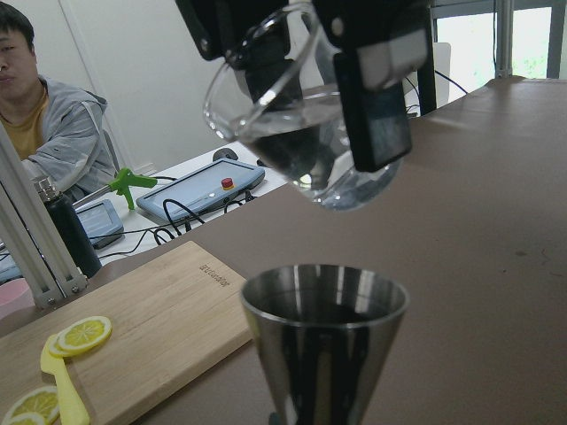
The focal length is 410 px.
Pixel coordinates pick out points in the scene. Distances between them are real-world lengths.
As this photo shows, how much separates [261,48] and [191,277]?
442 millimetres

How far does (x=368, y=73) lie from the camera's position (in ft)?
0.38

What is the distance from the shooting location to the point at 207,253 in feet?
1.96

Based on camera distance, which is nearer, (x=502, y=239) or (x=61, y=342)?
(x=61, y=342)

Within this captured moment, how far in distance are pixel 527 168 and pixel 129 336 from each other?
63.4cm

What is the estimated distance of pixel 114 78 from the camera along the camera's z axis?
2357mm

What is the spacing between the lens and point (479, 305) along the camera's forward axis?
425 mm

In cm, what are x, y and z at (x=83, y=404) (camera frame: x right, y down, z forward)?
(-19.1, 18.1, 39.2)

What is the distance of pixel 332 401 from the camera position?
4.26 inches

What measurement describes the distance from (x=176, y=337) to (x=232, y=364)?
0.239ft

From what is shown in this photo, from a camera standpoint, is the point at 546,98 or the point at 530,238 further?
the point at 546,98

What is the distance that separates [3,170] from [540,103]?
1021mm

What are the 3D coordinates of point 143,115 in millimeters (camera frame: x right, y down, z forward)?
(-853, -606, 2510)

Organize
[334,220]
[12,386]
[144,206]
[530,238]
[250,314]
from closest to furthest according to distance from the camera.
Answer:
[250,314] < [12,386] < [530,238] < [334,220] < [144,206]

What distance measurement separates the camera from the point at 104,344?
0.46 metres

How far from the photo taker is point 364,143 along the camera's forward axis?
0.13 m

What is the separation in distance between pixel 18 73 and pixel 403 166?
1.06 metres

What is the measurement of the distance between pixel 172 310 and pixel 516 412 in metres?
0.36

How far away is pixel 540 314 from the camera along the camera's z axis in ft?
1.31

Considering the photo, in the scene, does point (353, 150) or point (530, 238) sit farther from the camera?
point (530, 238)

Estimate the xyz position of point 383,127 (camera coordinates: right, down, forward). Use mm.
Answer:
(30, -27, 126)

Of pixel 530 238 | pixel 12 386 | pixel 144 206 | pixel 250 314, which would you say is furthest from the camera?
pixel 144 206

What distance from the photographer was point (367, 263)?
528 millimetres
